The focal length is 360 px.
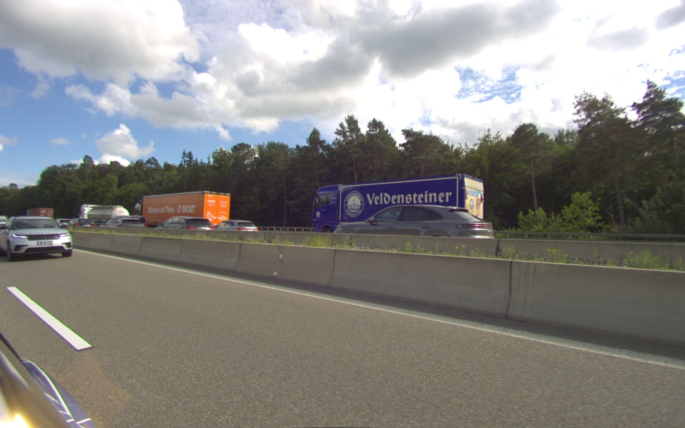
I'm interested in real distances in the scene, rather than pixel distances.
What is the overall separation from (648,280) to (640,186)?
161 feet

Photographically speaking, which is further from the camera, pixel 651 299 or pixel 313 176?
pixel 313 176

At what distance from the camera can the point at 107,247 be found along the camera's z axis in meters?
16.8

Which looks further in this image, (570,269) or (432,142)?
(432,142)

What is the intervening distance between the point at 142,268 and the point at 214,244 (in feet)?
7.81

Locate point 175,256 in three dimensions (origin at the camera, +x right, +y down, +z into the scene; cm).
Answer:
(-554, 147, 1221)

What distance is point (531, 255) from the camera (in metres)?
5.75

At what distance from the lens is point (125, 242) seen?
15512mm

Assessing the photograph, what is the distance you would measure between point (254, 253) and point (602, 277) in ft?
24.1

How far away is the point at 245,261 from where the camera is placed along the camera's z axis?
31.1ft

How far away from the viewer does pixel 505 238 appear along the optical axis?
6523mm

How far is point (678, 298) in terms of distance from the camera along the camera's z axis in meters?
4.06

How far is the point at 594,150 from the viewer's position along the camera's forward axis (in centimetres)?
3951

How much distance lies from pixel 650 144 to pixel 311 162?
47829 millimetres

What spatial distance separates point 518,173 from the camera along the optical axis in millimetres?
49083

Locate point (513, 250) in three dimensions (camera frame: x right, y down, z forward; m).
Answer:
(2.98, 0.63, 6.02)

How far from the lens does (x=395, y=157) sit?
57.2 metres

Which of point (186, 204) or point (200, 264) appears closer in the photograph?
point (200, 264)

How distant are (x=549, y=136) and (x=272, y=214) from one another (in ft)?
180

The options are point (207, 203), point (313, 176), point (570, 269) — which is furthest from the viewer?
point (313, 176)

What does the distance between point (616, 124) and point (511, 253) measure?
152 feet

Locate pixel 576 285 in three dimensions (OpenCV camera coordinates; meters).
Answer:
(3.15, 0.92, 4.69)

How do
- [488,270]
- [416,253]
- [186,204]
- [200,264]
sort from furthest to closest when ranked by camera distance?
[186,204] > [200,264] > [416,253] > [488,270]
